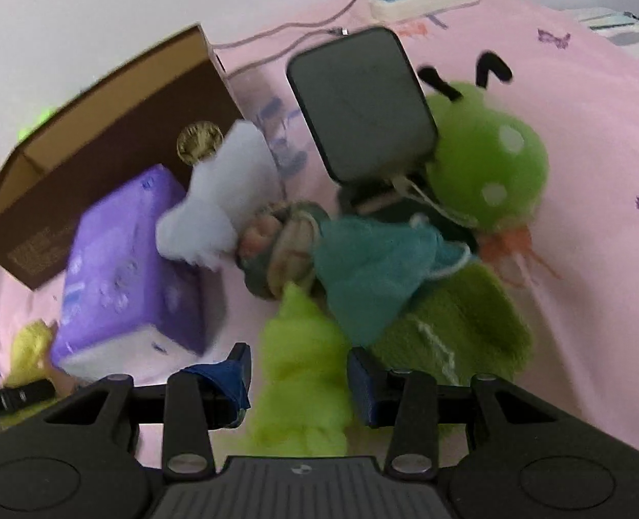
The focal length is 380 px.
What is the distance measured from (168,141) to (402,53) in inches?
8.29

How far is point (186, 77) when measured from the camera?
10.80 inches

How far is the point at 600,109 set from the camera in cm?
26.1

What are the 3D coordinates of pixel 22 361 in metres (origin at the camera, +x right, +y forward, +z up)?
(-0.258, 0.250, -0.090)

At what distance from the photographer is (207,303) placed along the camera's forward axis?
266mm

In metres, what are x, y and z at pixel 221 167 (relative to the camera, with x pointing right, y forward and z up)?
(-0.069, 0.259, 0.065)

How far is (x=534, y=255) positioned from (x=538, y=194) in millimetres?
44

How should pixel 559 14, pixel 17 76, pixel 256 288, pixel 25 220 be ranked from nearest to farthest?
pixel 256 288 < pixel 25 220 < pixel 559 14 < pixel 17 76

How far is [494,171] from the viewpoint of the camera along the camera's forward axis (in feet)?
0.590

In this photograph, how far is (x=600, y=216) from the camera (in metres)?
0.208

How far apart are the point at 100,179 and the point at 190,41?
244 mm

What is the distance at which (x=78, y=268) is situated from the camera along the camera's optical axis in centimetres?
24.7

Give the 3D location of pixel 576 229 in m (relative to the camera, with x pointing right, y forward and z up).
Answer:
(0.170, 0.210, 0.020)

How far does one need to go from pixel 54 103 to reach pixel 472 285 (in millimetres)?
847

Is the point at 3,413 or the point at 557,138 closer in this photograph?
the point at 3,413

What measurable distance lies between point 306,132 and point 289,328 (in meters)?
0.237

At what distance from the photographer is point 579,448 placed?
5.2 centimetres

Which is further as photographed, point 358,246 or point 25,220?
point 25,220

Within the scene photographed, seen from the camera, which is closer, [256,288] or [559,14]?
[256,288]

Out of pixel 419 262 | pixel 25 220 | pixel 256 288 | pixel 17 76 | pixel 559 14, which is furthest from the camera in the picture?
pixel 17 76

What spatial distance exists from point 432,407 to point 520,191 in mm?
150

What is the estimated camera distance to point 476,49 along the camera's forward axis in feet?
1.216

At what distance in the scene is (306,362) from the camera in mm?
169
